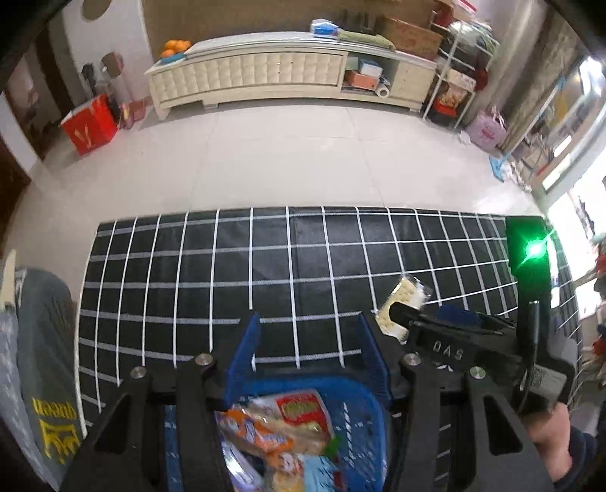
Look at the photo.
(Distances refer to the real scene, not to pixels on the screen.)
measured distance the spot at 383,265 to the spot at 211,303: 228 millimeters
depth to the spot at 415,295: 270 millimeters
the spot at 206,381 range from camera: 67 millimeters
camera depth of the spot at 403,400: 63 millimeters
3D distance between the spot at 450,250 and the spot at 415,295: 120 millimeters
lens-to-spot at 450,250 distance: 321 millimeters
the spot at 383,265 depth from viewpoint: 302 millimeters
